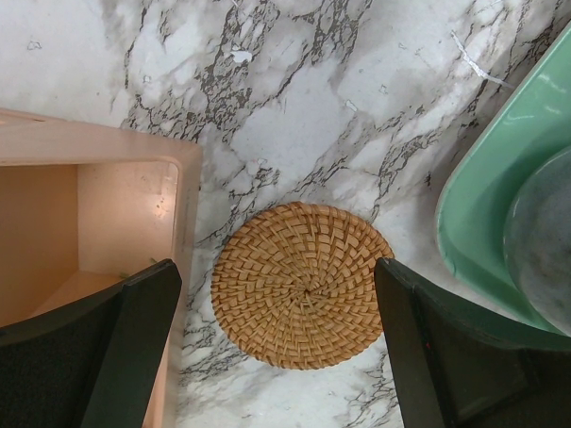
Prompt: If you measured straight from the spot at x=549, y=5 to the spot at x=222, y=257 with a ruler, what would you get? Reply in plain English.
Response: As the crow flies, the spot at x=549, y=5 to the spot at x=222, y=257 is 0.200 metres.

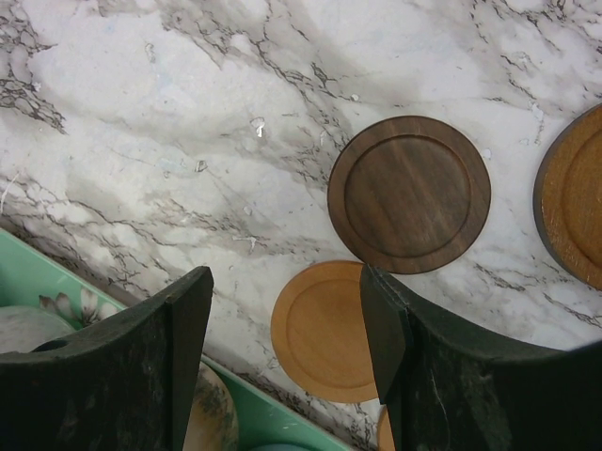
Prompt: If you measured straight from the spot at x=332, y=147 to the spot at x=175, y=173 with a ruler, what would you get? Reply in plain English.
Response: As the crow flies, the spot at x=332, y=147 to the spot at x=175, y=173 is 0.103 metres.

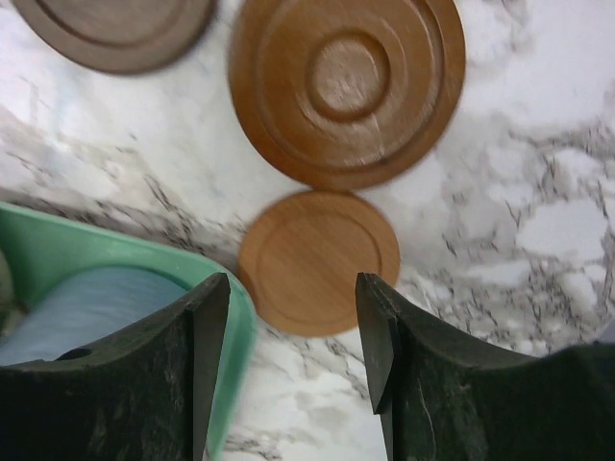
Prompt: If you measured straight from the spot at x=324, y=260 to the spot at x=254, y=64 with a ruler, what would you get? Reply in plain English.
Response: As the crow flies, the spot at x=324, y=260 to the spot at x=254, y=64 is 0.104 metres.

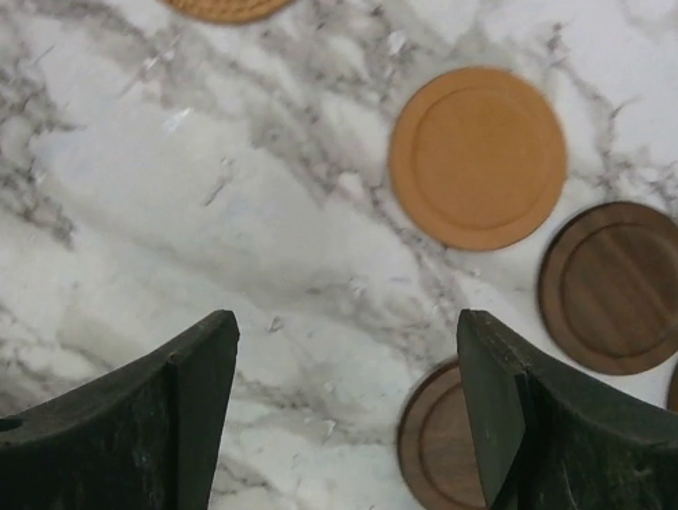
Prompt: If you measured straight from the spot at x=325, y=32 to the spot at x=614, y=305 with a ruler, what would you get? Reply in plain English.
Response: As the crow flies, the spot at x=325, y=32 to the spot at x=614, y=305 is 0.200 metres.

